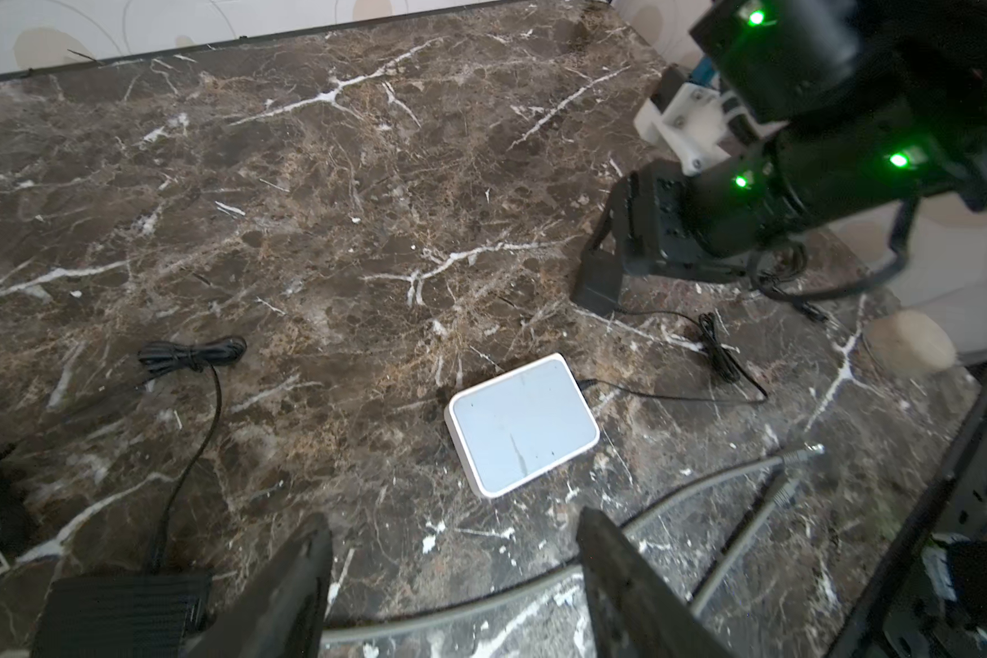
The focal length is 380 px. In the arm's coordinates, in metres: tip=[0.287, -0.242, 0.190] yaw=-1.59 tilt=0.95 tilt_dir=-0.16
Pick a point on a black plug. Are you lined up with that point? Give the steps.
Black plug: at (588, 384)
Spot straight below the gripper: (394, 532)
Error right in the image ≈ 0.158 m
Error up in the image ≈ 0.104 m
Image right, in the arm's axes = (cos(yaw), sin(yaw)) = (cos(-1.59), sin(-1.59)) = (-0.019, -1.000)
Image up, in the arm's axes = (-sin(yaw), cos(yaw)) = (1.000, -0.019)
Move = error right * image right + error up * image up = 0.158 * (-0.019, -1.000) + 0.104 * (1.000, -0.019) = (0.101, -0.160) m
Goal = tip + move = (0.287, -0.242) + (0.101, -0.160) = (0.388, -0.402) m
Distance to move = sqrt(0.101^2 + (-0.160)^2) = 0.189 m
Lined up (within 0.02 m)? 0.189 >= 0.02, so no
